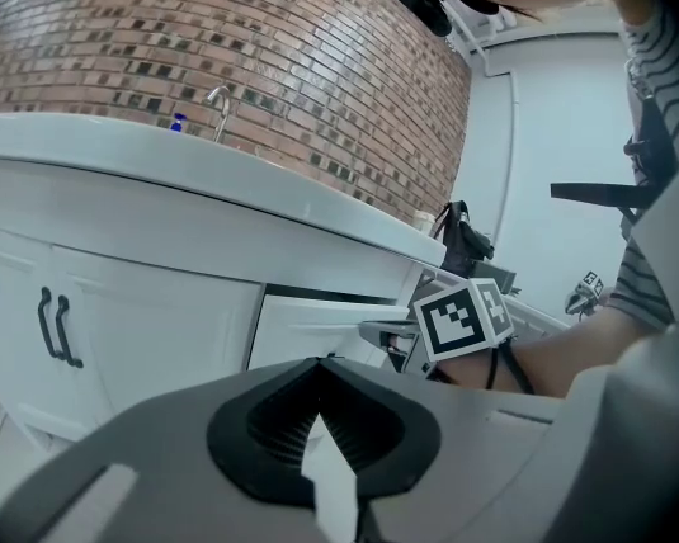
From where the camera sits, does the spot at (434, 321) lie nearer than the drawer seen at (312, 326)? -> Yes.
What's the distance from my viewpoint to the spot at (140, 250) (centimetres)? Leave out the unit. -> 14.5
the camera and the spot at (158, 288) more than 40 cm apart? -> No.
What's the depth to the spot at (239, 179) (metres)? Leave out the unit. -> 0.154
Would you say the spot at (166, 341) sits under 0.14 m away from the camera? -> No.
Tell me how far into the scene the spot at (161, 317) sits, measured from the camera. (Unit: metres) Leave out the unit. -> 0.181
